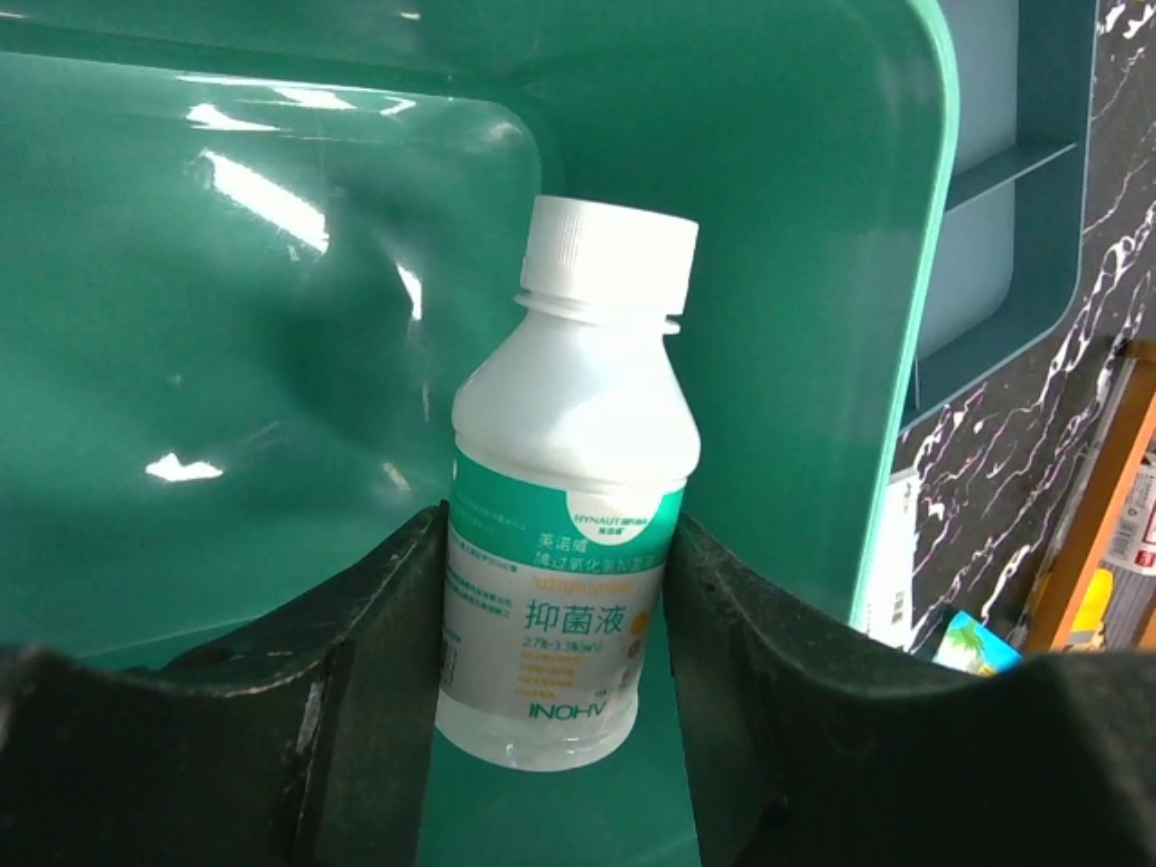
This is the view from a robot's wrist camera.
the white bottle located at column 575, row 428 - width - 39 millimetres
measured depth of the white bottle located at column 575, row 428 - 111 millimetres
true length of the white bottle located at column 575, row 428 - 98 millimetres
